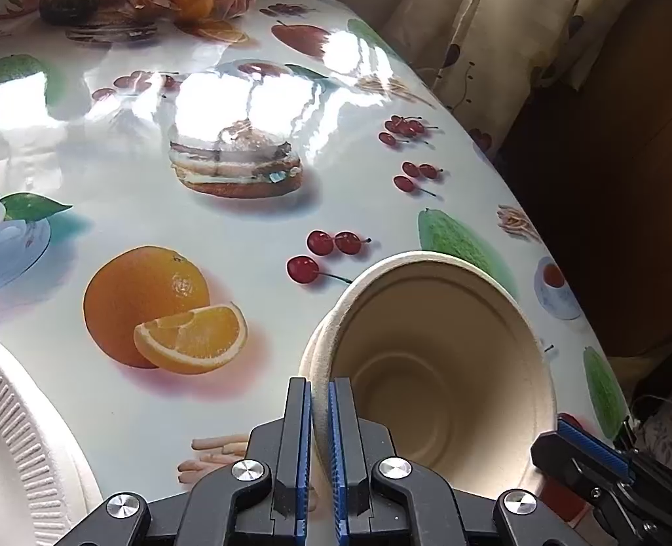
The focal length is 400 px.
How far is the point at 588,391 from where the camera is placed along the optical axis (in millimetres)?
294

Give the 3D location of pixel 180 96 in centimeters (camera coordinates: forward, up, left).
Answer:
(27.2, 13.7, 11.7)

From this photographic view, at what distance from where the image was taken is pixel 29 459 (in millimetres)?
101

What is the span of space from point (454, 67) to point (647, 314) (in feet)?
2.426

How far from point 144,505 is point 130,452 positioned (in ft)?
0.319

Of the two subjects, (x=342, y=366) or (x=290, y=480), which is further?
(x=342, y=366)

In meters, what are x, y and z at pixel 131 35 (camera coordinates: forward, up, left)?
(0.294, 0.226, 0.187)

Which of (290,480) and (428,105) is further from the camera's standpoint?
(428,105)

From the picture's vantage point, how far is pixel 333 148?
31.4 centimetres

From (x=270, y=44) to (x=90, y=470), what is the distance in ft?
1.351

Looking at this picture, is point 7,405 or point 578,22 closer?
point 7,405

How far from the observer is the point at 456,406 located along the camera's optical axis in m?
0.197

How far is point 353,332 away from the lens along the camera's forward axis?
0.169 m

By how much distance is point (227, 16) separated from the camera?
1.192ft

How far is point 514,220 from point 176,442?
13.83 inches

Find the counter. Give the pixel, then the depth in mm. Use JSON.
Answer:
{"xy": [213, 214], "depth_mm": 227}

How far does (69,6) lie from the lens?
25.6 cm

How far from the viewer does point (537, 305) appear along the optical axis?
31.9 centimetres
